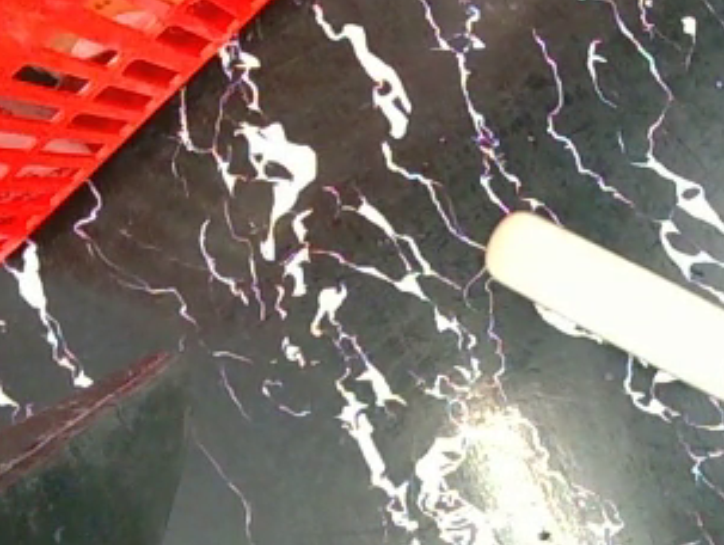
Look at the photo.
depth excess of the point at <646, 491> over the point at <103, 512> = 23.1 cm
Distance (the point at <634, 429>, the point at <118, 486>) = 26.8 cm
estimated depth of the point at <562, 199> = 36.3 cm
the point at <48, 39> distance from lens = 30.0 cm
the point at <48, 39> distance from the point at <646, 491> = 26.4 cm
far object the point at <118, 486> vs the point at <634, 429> = the point at <634, 429>
depth of the point at <462, 505> = 37.1 cm
the point at <562, 199>–the point at <462, 505> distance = 12.8 cm
